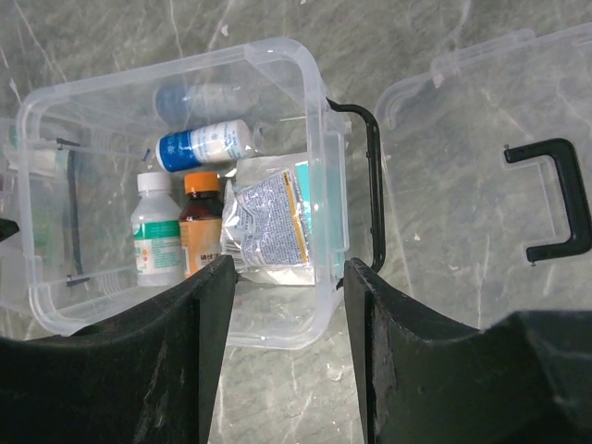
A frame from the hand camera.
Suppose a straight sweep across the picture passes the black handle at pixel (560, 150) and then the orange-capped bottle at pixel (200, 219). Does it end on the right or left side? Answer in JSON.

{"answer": "left"}

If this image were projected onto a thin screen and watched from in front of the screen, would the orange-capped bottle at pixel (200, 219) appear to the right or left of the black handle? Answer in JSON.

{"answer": "left"}

